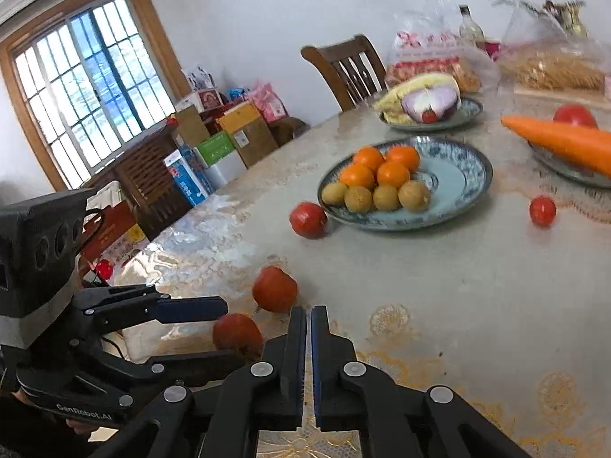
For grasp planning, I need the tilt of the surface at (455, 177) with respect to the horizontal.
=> 4°
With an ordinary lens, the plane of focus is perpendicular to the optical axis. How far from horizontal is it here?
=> 58°
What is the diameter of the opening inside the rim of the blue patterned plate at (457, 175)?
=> 6 in
